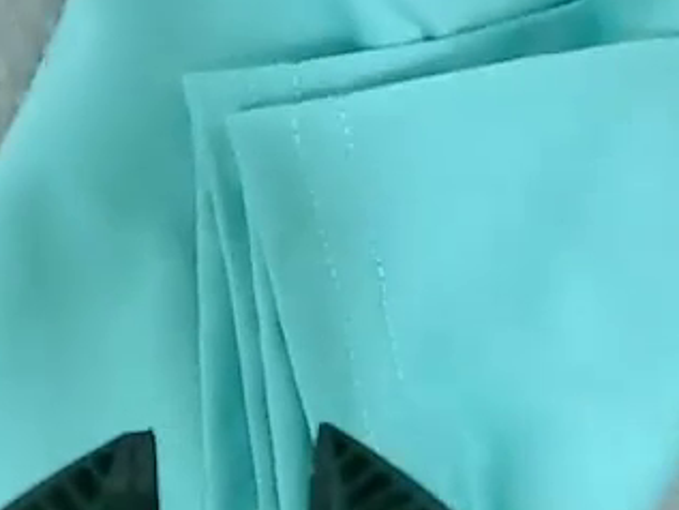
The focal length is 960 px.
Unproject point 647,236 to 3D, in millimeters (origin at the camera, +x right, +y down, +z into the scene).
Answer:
(45, -2, 149)

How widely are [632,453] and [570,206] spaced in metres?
0.038

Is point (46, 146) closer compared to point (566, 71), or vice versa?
point (566, 71)

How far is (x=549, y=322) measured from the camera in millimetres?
150

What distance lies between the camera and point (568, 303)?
15.0cm

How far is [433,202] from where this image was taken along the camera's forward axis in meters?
0.151

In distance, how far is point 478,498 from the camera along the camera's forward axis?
0.491 ft

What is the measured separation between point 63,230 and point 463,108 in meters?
0.074

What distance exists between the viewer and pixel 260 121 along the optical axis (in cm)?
15.3

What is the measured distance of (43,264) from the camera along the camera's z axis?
0.171 m

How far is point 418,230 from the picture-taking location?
15.1cm

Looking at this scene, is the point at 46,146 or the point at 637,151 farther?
the point at 46,146

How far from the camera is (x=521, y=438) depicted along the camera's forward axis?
0.151m

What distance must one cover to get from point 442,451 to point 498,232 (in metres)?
0.034

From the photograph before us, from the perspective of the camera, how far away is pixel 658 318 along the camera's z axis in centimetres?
15.0

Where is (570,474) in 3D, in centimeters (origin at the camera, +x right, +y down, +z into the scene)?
(3.4, 3.3, 15.0)

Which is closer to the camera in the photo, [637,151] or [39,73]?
[637,151]

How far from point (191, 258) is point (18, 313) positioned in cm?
3.7

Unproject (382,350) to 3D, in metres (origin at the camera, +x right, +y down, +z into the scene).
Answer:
(0.007, 0.015, 0.151)

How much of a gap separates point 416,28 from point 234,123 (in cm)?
3.2

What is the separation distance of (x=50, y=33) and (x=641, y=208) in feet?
0.364
